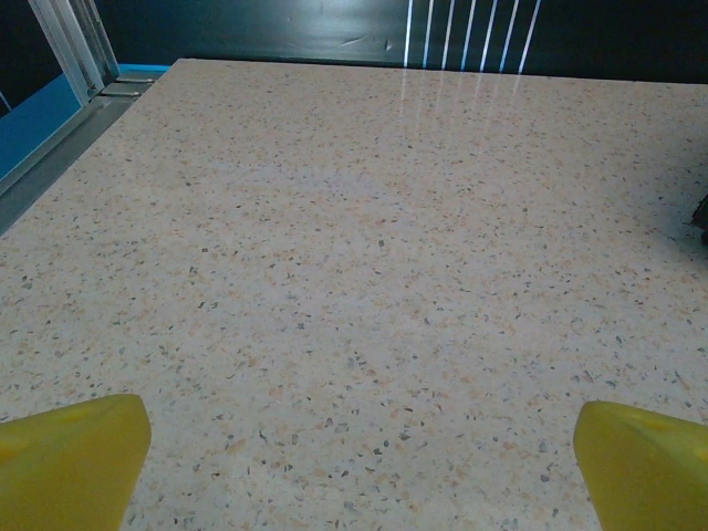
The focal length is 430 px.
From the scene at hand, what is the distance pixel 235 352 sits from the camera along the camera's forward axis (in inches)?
7.71

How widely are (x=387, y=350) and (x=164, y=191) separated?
0.600 feet

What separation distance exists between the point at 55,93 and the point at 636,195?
503 mm

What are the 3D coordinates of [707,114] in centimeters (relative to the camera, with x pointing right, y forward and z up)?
(29.1, 35.1, 12.4)

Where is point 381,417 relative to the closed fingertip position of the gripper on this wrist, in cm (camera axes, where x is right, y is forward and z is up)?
(1.0, 8.2, -2.8)

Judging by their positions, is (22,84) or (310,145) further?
(22,84)

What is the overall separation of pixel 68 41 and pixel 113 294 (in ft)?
1.079

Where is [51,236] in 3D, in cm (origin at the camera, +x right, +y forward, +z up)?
(-17.7, 25.0, 1.7)

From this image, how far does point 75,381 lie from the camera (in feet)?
0.609

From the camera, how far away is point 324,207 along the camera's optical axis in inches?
10.52

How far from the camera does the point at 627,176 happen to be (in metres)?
0.291

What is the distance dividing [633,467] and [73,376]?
206 millimetres

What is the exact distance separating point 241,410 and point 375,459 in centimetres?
5.8

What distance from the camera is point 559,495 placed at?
0.154m

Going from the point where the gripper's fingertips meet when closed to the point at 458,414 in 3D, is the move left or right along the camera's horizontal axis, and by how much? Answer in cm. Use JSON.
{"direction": "right", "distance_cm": 4.2}

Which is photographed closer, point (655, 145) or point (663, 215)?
point (663, 215)

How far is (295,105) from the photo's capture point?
362 millimetres

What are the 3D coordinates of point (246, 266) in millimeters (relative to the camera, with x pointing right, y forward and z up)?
(-58, 233, -1)

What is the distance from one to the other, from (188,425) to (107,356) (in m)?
0.055

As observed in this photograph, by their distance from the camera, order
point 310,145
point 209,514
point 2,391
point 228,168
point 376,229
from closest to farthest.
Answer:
point 209,514, point 2,391, point 376,229, point 228,168, point 310,145

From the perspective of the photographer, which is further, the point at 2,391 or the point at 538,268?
the point at 538,268

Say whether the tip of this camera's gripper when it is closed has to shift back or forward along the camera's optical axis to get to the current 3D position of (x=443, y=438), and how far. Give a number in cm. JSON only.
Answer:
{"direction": "forward", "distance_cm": 7.6}

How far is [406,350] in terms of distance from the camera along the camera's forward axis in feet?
0.646

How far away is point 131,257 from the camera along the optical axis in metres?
0.238

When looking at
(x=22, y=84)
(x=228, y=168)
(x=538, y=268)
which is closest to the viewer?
(x=538, y=268)

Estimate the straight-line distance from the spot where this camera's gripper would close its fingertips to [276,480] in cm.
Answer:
8.5

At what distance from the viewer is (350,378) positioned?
0.612 feet
